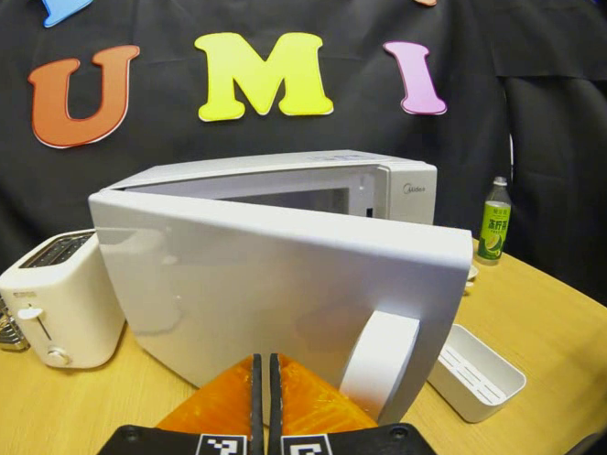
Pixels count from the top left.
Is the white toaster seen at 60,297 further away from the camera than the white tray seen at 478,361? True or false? false
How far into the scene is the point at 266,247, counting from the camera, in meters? 0.135
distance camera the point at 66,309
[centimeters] 22.5
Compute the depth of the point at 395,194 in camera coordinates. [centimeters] 31.7
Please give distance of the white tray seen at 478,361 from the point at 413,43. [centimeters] 91.9
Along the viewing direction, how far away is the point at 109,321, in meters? 0.302
